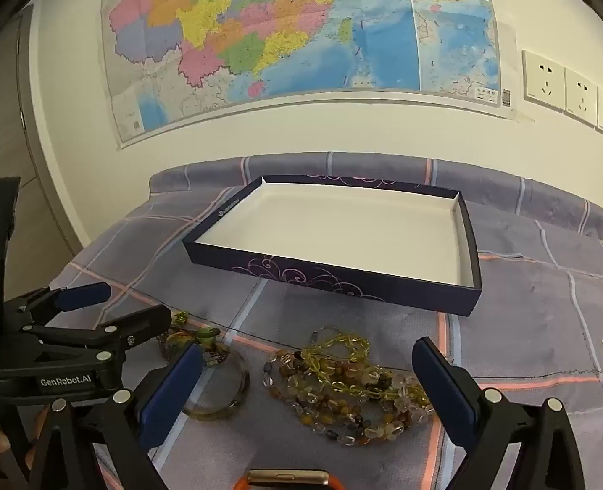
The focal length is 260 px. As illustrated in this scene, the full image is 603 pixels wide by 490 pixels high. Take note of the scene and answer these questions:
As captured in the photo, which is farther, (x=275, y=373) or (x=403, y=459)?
(x=275, y=373)

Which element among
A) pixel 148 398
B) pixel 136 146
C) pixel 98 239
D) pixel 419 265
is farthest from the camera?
pixel 136 146

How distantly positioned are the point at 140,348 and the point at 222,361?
0.287 ft

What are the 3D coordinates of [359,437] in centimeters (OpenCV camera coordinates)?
(3.3, 10.9, 11.4)

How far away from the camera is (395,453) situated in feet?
0.338

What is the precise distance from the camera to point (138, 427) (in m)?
0.050

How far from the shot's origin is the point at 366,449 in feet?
0.358

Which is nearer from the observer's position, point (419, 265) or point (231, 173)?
point (419, 265)

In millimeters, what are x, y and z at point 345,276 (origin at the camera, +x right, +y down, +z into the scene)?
(34, 24, 197)

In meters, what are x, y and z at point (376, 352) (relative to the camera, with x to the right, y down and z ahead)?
(0.053, 0.075, 0.164)

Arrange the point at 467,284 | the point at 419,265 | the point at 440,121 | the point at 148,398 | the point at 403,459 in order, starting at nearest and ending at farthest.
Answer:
the point at 148,398
the point at 403,459
the point at 467,284
the point at 419,265
the point at 440,121

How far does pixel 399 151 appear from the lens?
384mm

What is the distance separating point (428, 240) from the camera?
0.854 feet

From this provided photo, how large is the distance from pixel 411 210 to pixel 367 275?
17.0 cm

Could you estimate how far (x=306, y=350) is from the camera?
165 millimetres

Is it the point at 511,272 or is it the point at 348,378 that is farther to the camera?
the point at 511,272

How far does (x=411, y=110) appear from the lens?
1.110 feet

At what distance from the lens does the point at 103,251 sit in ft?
1.146

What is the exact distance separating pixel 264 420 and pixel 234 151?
1.598 feet

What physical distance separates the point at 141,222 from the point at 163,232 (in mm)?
94

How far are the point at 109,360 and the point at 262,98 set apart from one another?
45.8cm

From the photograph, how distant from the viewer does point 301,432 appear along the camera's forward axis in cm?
12.4

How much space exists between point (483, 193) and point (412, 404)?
359 mm
